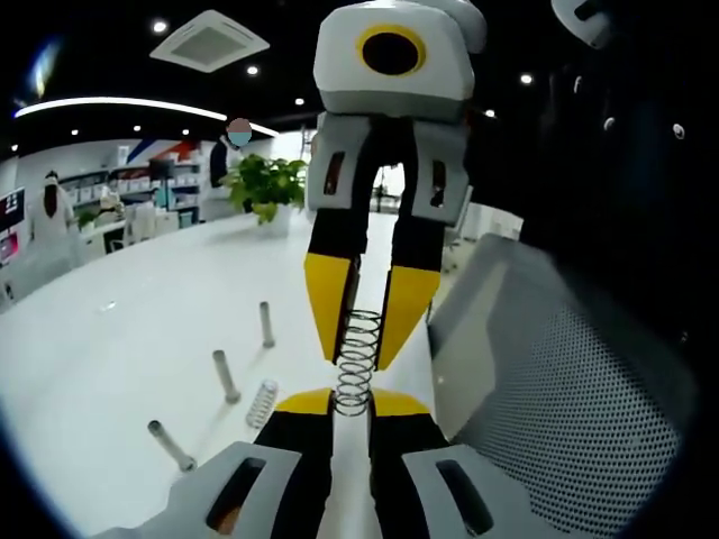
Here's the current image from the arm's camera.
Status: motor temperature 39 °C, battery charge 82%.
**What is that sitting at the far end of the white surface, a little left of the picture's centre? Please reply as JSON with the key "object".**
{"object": "green leafy plant"}

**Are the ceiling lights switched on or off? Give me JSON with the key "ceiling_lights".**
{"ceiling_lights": "on"}

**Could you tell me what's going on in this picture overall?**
Two grippers with yellow-tipped jaws meet over a white table, with a coiled wire spring between their tips. Three metal pins and another spring are on the table to the left. Behind is a bright room with shelves, a leafy plant and some people.

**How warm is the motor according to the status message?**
39 °C

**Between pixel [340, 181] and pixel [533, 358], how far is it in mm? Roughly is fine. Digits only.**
199

